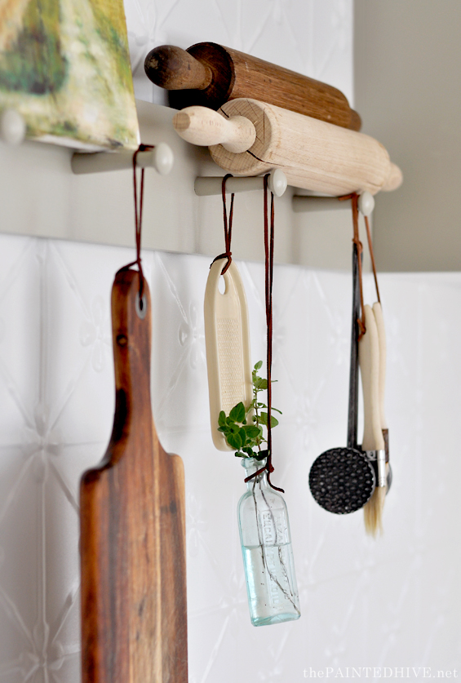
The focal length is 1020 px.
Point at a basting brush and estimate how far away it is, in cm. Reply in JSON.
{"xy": [372, 421], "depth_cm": 103.8}
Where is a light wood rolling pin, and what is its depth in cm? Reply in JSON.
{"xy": [289, 148], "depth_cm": 90.0}
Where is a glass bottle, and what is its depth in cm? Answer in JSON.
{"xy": [266, 551], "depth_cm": 91.8}
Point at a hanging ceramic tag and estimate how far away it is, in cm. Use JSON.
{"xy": [226, 346], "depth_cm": 92.4}
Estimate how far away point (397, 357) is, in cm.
127.1
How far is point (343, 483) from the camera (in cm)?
101.8
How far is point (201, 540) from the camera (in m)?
0.99
